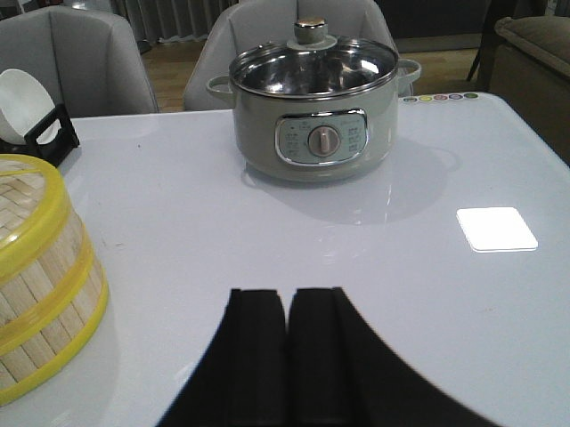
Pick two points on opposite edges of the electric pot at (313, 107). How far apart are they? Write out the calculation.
Real span ≈ 25.7 cm
Edges: (230, 64), (391, 144)
Apparent span = √((391 − 230)² + (144 − 64)²) = 180 px
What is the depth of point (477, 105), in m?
0.794
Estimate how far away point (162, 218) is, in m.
0.590
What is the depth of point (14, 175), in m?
0.418
